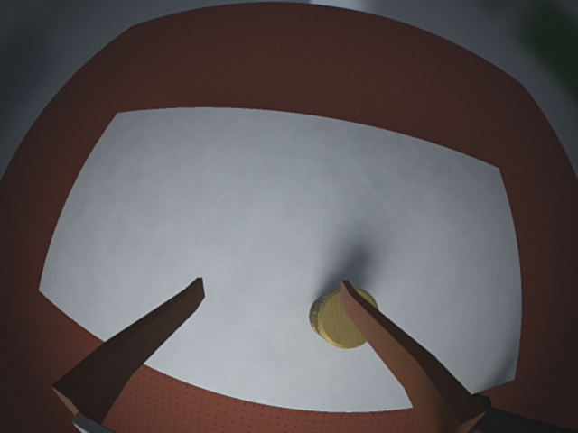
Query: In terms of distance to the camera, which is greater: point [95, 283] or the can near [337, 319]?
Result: Point [95, 283] is the more distant one.
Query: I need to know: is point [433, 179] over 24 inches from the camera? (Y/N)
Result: N
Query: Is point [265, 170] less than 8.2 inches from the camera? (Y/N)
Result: N
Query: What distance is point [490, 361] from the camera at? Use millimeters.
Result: Looks like 267 millimeters.
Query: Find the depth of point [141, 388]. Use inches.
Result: Around 28 inches.
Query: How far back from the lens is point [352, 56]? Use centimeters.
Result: That's 175 centimeters.
